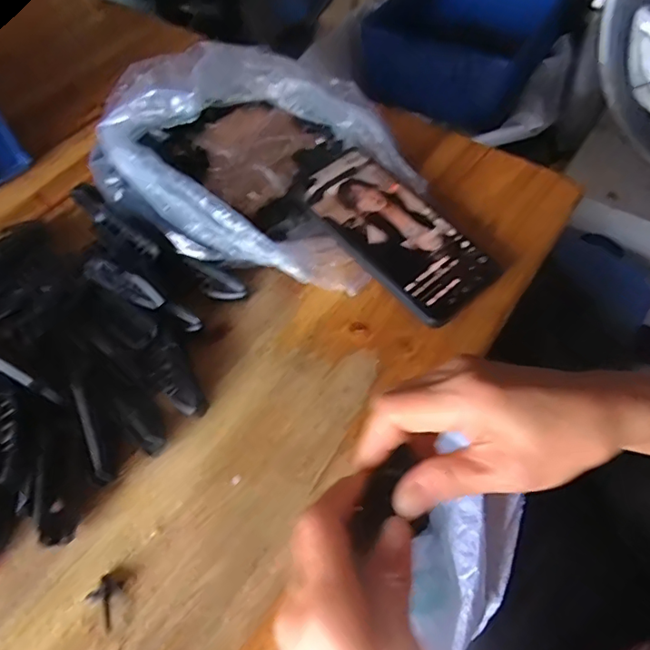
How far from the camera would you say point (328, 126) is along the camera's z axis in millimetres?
479

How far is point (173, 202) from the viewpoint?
15.23 inches

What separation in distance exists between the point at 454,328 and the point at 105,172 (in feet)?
0.983

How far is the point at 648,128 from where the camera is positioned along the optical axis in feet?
2.558

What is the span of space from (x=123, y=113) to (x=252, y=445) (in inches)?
11.09

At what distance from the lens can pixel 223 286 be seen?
1.262ft

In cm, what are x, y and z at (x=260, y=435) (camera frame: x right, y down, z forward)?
(-4.2, 7.1, 33.6)

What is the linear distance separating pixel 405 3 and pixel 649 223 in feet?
2.426

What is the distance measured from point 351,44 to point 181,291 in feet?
2.507

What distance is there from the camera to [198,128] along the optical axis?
1.693 feet

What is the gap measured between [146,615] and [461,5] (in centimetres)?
122.8

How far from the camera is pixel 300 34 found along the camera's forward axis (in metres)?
1.271

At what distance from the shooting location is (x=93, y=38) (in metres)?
0.788

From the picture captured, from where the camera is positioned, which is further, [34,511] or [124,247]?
[124,247]

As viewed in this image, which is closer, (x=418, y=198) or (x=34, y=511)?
(x=34, y=511)

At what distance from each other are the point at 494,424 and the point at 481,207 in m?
0.274

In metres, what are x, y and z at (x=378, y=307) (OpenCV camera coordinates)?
(0.039, -0.013, 0.383)

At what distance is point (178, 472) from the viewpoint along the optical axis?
32.4 centimetres

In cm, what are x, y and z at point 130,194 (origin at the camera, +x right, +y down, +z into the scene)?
(-15.0, -10.0, 40.1)

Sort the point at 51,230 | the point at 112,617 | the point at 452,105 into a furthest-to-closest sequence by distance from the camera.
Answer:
the point at 452,105
the point at 51,230
the point at 112,617

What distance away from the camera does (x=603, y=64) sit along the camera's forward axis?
31.00 inches

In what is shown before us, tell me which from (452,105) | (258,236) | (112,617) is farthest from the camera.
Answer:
(452,105)
